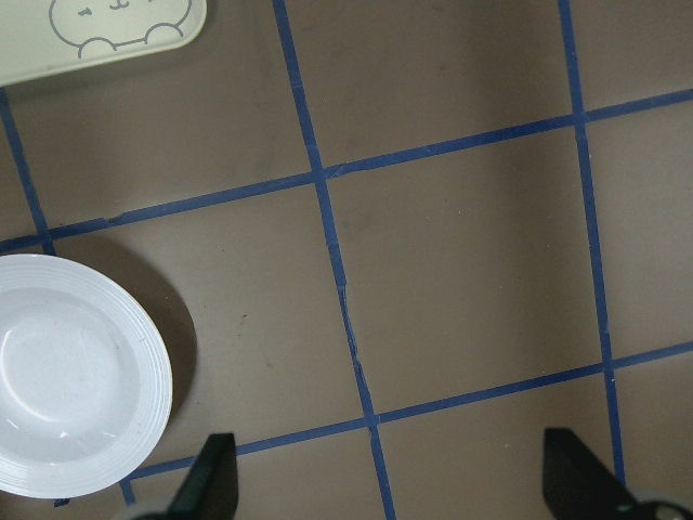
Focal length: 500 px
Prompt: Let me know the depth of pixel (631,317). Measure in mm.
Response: 484 mm

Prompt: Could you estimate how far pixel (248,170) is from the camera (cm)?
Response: 44.0 cm

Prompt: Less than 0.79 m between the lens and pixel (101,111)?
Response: yes

